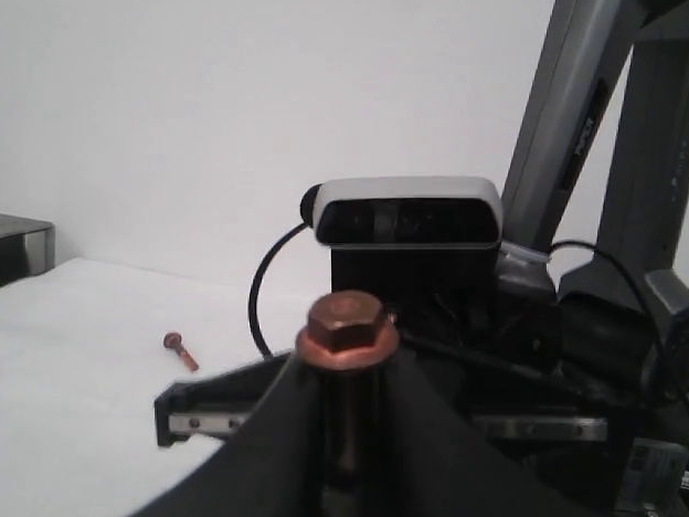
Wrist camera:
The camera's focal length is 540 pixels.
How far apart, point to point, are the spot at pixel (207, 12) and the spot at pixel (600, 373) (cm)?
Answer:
65.8 cm
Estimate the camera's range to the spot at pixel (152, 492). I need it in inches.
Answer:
15.0 in
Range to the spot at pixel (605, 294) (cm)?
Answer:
38.5 cm
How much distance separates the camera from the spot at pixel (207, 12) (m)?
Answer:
0.741 m
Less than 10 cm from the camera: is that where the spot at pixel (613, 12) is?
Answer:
no
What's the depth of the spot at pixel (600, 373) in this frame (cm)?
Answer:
39.3 cm
